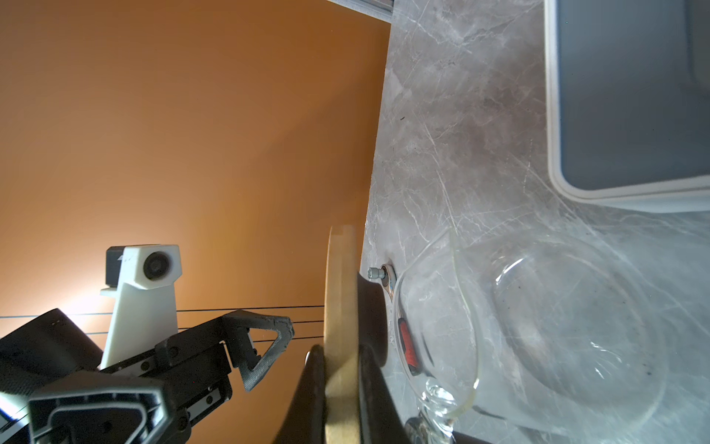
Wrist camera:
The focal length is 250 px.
(1) Is point (299, 405) less than 0.029 meters away from where the picture was taken? (yes/no)
Solution: No
(2) Say the depth of point (612, 67). (in m) Roughly is fine.
Solution: 0.11 meters from the camera.
(3) 1 meter — is point (279, 202) closer than that to the camera? (yes/no)
Solution: Yes
(4) Is point (368, 219) nearer the camera than point (213, 332), or is it the reverse?
Solution: Point (213, 332) is closest.
(5) What's the distance to point (547, 256) from the camera position (m)? Roughly is fine.
Solution: Close to 0.18 meters.
(6) How far does the camera sit from point (194, 363) (m)? Roughly is fine.
Solution: I'd say 0.21 meters.
